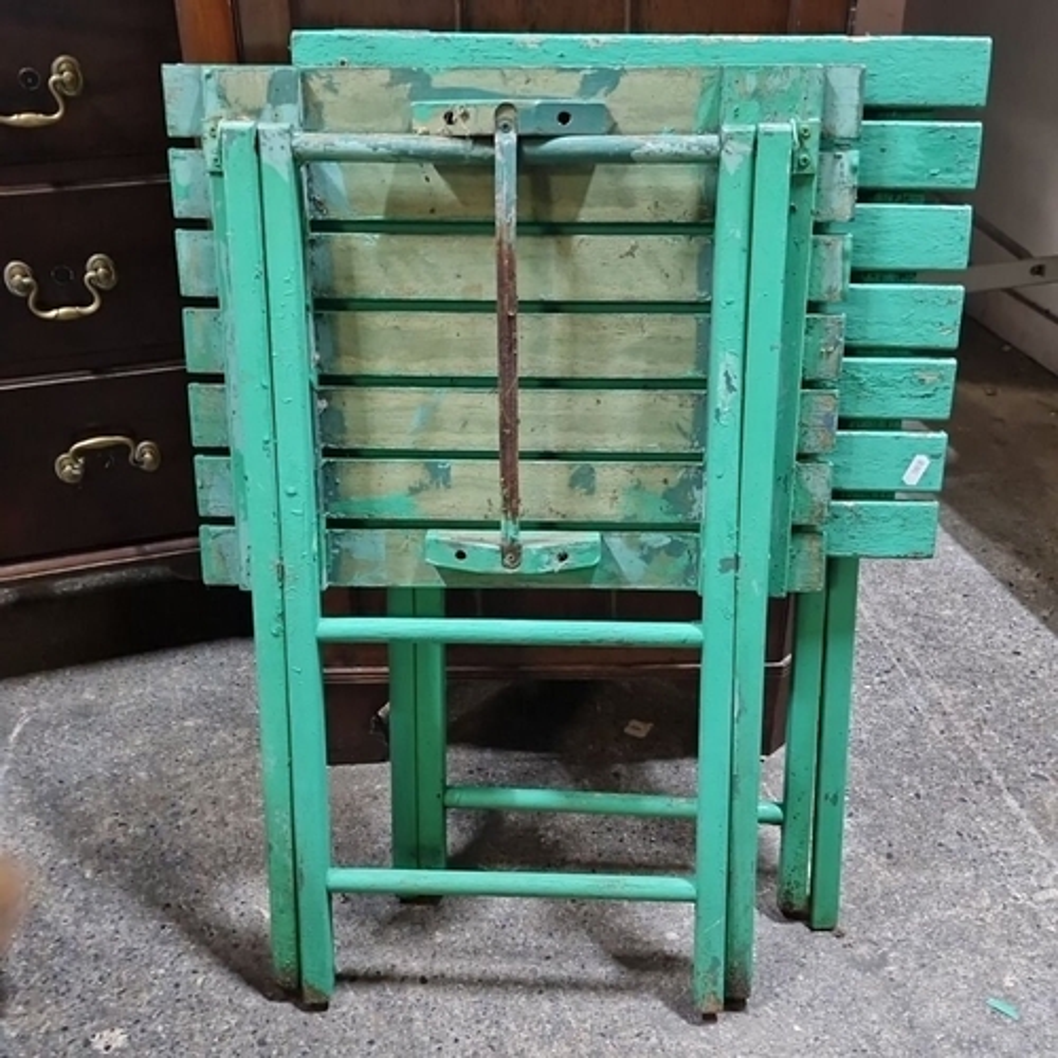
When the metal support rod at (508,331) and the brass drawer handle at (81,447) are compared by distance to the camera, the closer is the metal support rod.
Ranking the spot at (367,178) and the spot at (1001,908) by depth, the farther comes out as the spot at (1001,908).
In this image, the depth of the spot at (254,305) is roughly one hundred sixty-six centimetres.
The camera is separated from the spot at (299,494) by one hundred seventy-one centimetres.
